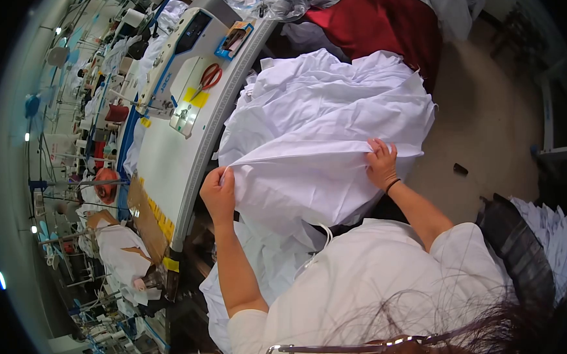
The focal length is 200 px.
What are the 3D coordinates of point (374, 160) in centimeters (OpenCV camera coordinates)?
(22.2, -4.1, 45.2)

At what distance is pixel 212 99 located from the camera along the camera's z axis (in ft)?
2.25

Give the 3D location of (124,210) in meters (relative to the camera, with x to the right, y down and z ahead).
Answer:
(-1.261, 0.263, 1.195)

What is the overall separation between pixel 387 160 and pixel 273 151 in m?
0.28

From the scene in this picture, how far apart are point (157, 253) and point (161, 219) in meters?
0.24

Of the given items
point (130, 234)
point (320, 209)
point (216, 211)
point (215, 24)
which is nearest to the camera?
point (216, 211)

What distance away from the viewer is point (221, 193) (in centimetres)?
34.8

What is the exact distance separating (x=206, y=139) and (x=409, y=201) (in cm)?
67.8

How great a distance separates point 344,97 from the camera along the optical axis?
1.852 feet

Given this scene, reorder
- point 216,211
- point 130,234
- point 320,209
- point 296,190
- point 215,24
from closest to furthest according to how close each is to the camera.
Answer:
point 216,211, point 296,190, point 320,209, point 215,24, point 130,234

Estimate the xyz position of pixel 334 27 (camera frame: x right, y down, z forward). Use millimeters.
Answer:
(214, -653, 668)

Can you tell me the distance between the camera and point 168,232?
2.643 ft

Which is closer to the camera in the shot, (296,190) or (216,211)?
(216,211)

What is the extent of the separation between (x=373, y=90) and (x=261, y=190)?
437 mm

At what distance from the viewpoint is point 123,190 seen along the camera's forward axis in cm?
114.9

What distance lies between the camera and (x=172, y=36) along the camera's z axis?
0.48m

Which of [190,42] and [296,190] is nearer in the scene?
[296,190]

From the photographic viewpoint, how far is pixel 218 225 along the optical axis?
0.35 m

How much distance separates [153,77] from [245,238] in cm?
73.6

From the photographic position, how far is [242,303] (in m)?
0.34

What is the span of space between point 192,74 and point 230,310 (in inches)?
34.86

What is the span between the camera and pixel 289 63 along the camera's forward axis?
0.59 m

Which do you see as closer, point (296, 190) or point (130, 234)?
point (296, 190)
